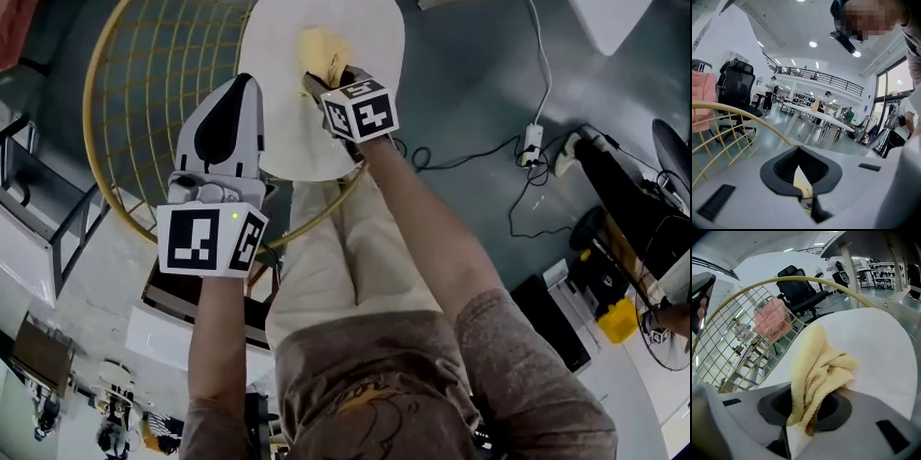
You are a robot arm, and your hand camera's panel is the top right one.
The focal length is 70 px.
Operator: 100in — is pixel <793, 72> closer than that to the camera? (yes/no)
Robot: no
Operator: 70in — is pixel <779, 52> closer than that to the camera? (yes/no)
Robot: no
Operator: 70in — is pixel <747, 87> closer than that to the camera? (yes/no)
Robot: yes
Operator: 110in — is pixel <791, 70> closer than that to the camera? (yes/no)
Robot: no
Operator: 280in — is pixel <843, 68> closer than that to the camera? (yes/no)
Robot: yes
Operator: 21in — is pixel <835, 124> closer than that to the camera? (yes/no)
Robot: yes
